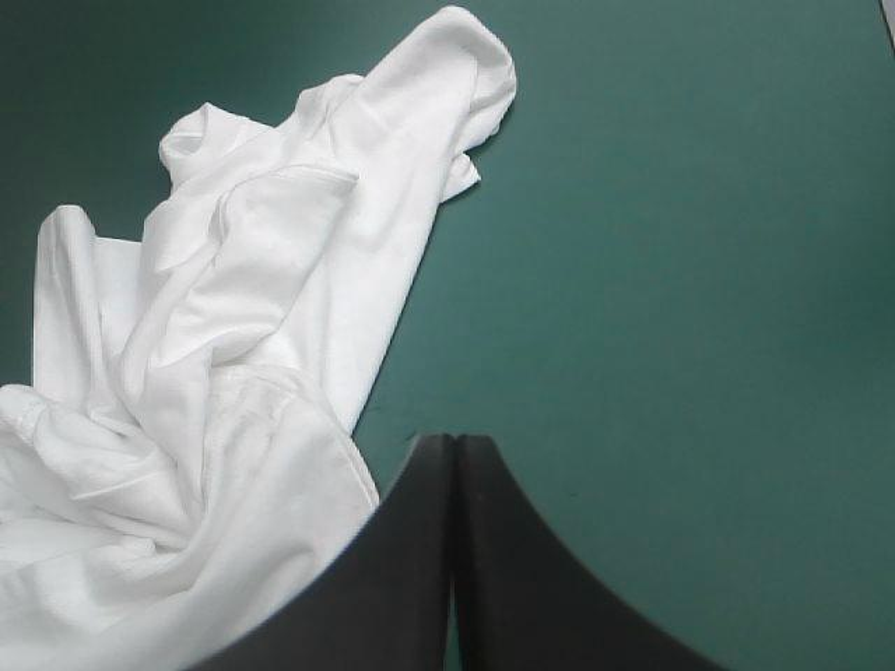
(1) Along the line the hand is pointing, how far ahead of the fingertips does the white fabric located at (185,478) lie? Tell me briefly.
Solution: 7.0 inches along the approach axis.
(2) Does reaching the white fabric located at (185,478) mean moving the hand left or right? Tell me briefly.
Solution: Pretty sure it's left.
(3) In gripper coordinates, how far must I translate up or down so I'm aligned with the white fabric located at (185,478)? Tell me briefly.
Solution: Move 4.9 inches down.
